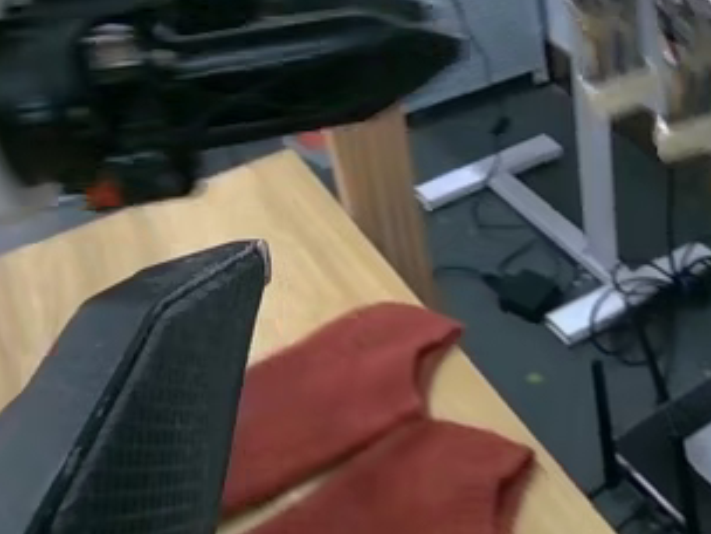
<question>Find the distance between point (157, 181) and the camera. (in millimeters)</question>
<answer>243 mm</answer>
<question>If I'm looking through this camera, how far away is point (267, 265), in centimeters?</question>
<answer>11.2 cm</answer>
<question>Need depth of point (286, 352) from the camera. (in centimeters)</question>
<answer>47.3 cm</answer>
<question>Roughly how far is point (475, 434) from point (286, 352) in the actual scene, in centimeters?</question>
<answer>11.0 cm</answer>
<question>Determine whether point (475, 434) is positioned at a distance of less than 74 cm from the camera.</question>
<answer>Yes</answer>
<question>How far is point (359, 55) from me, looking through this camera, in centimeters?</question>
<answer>22.3 cm</answer>
